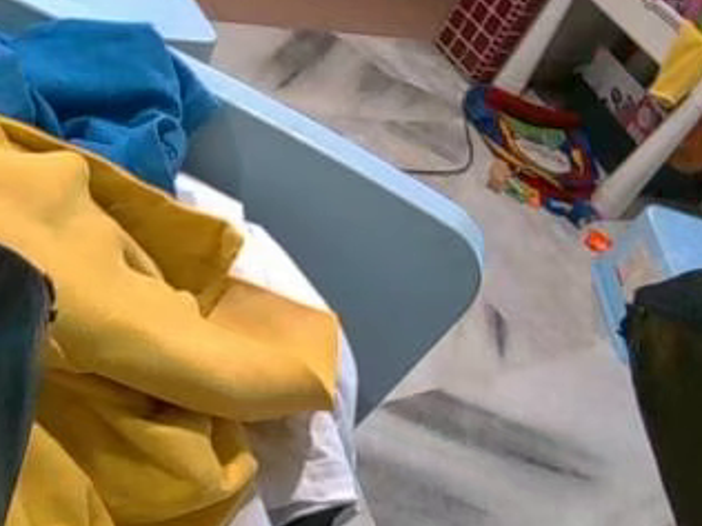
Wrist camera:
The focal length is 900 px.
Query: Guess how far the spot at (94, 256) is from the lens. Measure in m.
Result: 0.265
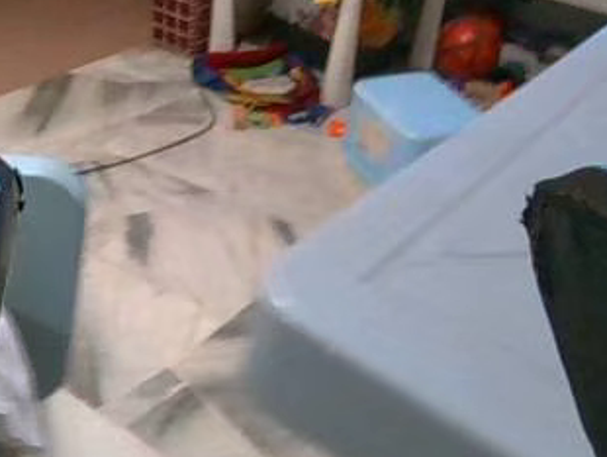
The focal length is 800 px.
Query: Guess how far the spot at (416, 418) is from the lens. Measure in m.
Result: 0.217
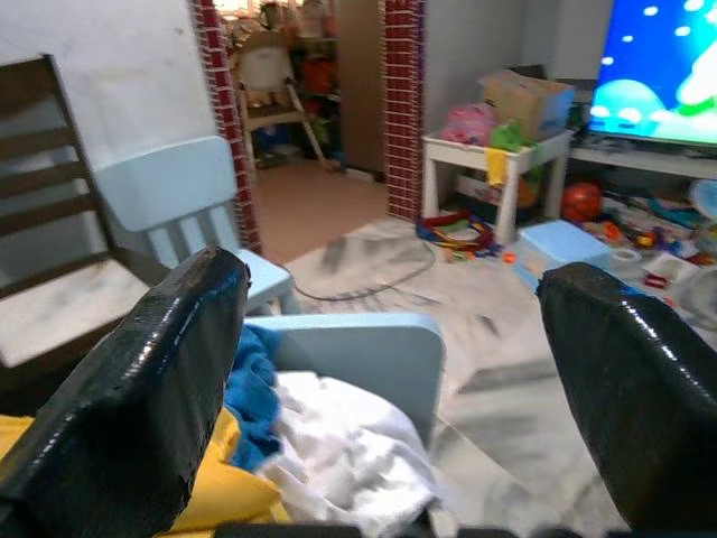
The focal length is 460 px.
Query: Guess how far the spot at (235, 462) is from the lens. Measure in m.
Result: 0.314
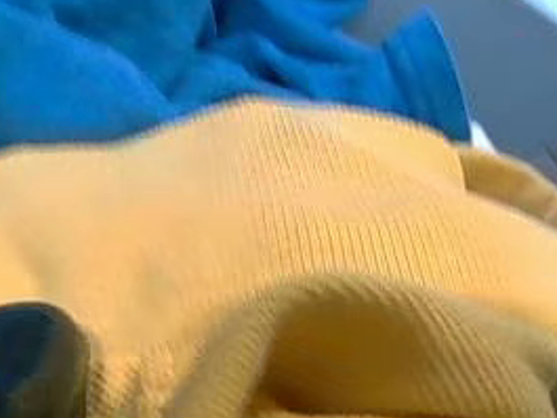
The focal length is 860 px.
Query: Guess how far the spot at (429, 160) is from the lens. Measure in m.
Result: 0.171
